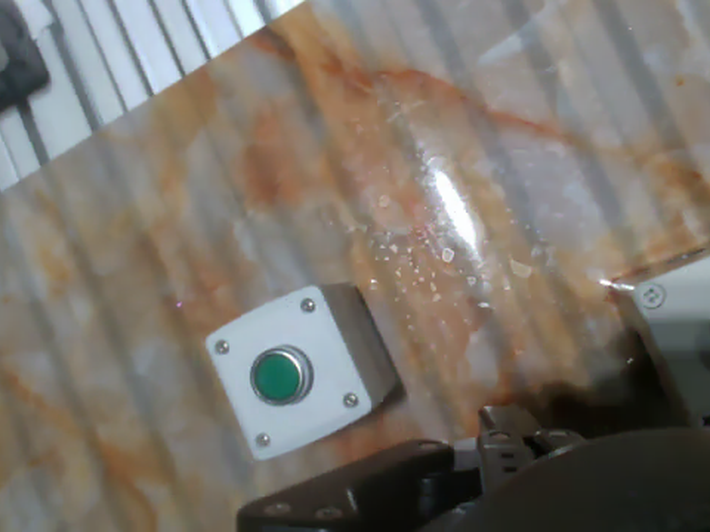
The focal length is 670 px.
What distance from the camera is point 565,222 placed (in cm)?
38.3

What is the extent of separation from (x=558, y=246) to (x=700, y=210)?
0.079 m

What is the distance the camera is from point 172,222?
17.47 inches

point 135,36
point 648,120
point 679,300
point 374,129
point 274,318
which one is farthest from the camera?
point 135,36

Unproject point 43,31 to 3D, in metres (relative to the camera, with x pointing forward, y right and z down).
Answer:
(0.470, -0.211, -0.159)

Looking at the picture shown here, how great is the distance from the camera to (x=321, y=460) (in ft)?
1.371

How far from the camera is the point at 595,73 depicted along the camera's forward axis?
378 millimetres

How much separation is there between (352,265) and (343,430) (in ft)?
0.338

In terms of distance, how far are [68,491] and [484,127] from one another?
360 mm

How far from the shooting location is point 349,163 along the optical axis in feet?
1.359

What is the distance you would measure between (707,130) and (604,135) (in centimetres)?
5.5

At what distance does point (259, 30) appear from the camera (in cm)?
43.0

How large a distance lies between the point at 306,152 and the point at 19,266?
216mm

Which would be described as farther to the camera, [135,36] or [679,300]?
[135,36]

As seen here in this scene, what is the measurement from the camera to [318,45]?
419 millimetres

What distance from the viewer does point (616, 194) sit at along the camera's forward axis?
37.6 centimetres

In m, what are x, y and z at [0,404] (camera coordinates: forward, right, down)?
(0.473, -0.241, 0.095)

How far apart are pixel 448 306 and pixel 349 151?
0.372 feet

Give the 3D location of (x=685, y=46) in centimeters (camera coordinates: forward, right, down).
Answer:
(36.6, 18.4, -12.3)

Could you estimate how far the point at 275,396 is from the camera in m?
0.336

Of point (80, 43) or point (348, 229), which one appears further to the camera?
point (80, 43)

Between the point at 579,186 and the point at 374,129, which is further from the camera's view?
the point at 374,129

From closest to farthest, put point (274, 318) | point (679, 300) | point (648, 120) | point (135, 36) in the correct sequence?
1. point (679, 300)
2. point (274, 318)
3. point (648, 120)
4. point (135, 36)
